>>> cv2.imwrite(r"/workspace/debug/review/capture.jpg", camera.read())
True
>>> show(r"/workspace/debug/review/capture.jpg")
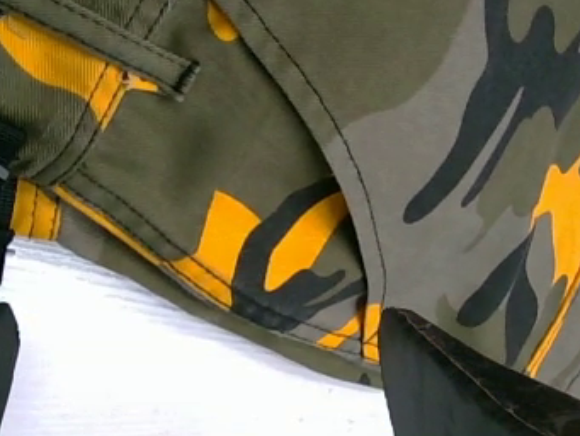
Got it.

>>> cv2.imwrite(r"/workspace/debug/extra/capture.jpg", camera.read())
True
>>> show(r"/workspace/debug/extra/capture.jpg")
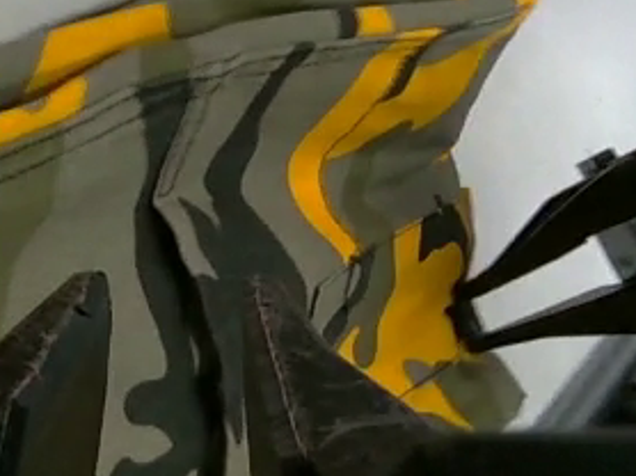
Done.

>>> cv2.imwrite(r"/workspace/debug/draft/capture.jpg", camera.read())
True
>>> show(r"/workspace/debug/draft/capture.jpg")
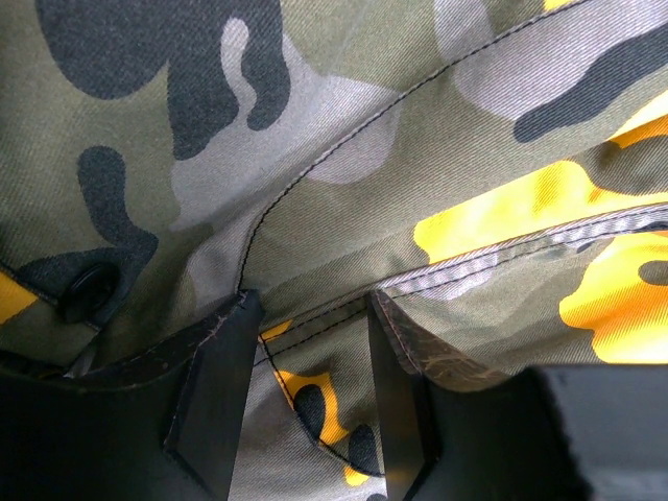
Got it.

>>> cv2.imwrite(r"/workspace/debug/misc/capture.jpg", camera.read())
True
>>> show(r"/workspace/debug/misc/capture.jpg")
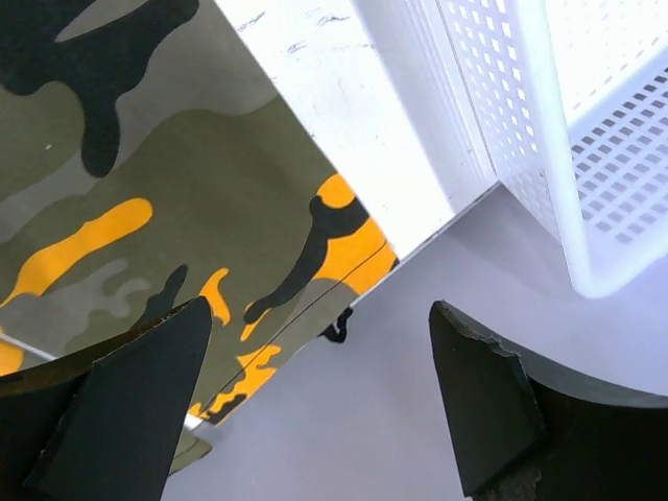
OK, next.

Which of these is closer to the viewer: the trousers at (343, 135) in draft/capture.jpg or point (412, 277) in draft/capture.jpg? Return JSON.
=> {"result": "trousers at (343, 135) in draft/capture.jpg"}
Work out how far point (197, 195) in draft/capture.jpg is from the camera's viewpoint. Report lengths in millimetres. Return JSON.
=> {"result_mm": 110}
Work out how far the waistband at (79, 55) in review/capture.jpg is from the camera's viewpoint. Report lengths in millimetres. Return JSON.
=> {"result_mm": 156}
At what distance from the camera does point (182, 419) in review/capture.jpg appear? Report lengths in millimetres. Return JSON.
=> {"result_mm": 256}
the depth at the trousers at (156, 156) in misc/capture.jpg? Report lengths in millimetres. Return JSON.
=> {"result_mm": 206}
